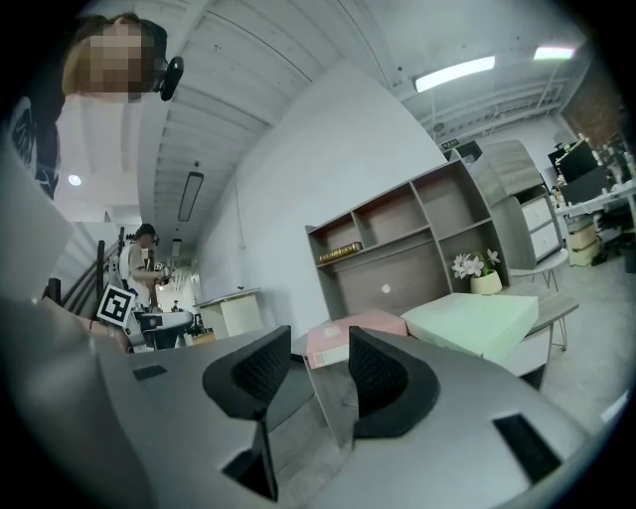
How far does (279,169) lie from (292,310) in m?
1.29

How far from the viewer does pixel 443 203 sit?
568mm

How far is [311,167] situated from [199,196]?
2.36 meters

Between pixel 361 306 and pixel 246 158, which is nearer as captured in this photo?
pixel 361 306

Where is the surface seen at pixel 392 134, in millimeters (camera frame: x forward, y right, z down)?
(696, 438, -708)

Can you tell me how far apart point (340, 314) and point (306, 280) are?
0.37 meters

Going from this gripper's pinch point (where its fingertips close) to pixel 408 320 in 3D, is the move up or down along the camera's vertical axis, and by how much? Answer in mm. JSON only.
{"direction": "down", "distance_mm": 146}

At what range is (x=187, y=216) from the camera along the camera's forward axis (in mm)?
2016

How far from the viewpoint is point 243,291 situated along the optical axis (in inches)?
40.66

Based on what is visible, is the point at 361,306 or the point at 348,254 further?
the point at 361,306

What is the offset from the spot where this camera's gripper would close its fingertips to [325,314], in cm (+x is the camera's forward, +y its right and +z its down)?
(90.7, 6.0, 37.1)

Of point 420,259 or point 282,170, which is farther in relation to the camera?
point 282,170

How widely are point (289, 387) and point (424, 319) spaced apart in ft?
3.31

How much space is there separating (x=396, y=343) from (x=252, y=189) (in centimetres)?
188.0

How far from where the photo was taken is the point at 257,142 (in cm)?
156.1

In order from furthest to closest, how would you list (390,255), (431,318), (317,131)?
(317,131) → (390,255) → (431,318)

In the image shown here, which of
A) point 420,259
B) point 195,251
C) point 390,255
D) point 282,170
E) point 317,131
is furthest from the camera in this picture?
point 195,251

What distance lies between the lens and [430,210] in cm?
60.7

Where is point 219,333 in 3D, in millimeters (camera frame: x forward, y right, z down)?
(1280, -1018, 815)

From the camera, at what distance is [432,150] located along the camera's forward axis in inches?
22.81

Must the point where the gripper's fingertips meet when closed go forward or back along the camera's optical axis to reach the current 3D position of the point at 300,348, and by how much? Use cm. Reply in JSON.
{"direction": "forward", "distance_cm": 45.6}

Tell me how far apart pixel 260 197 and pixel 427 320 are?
1.64 meters

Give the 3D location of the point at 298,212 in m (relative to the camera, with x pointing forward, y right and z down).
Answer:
(1.147, -0.152, -0.331)

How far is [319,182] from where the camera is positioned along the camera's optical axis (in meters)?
1.02

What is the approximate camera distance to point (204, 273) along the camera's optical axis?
10.017 ft

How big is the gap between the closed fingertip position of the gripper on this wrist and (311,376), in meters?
0.65

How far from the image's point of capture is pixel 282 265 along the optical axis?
1273 millimetres
